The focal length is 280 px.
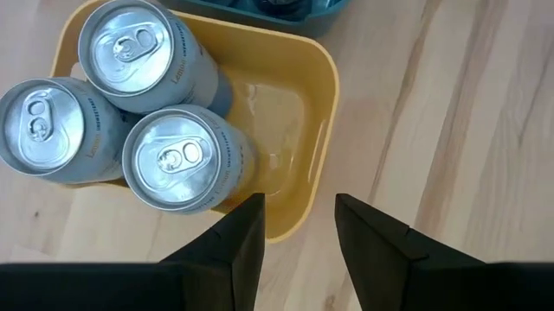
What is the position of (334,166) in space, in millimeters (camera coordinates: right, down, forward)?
(52, 8, 267)

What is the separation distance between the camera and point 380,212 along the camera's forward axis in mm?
85

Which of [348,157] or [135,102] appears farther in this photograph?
[348,157]

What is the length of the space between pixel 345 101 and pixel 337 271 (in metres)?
0.16

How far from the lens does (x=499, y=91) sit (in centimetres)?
25.7

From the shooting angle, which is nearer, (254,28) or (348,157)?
(254,28)

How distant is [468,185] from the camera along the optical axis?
0.26 metres

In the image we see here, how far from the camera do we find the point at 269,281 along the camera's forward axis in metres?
0.27

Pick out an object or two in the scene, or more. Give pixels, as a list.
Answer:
- yellow tray (316, 112)

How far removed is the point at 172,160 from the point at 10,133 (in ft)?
0.32

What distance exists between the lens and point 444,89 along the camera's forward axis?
0.26 metres

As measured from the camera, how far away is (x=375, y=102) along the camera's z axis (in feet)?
0.87

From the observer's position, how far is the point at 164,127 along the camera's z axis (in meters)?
0.15

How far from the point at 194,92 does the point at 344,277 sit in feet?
0.70

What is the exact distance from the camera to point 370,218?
82 mm

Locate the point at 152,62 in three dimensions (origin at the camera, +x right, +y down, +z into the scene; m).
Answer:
(-0.070, -0.053, 0.154)

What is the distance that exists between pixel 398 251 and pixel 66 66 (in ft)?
0.83

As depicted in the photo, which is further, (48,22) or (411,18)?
(48,22)
